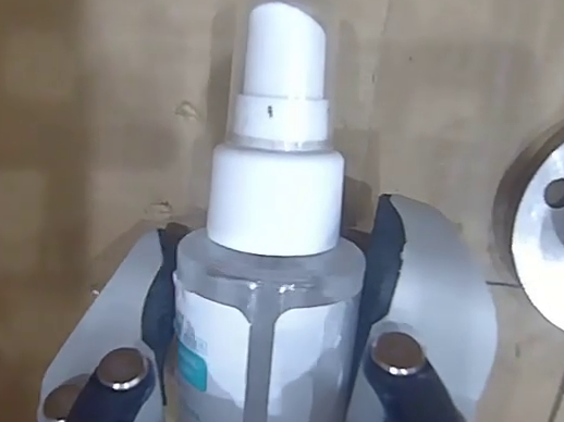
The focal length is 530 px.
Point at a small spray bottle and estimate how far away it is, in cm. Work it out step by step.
Location: (269, 280)
Opposite edges: (175, 283), (356, 306)
Size in pixels = sqrt((356 - 175)^2 + (306 - 283)^2) = 182 px
Physical size ≈ 3.5 cm
Depth = focal length * physical size / size in pixels = 530 * 3.5 / 182 = 10.2 cm
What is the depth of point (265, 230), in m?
0.098
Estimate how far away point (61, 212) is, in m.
0.131
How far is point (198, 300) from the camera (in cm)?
9.8
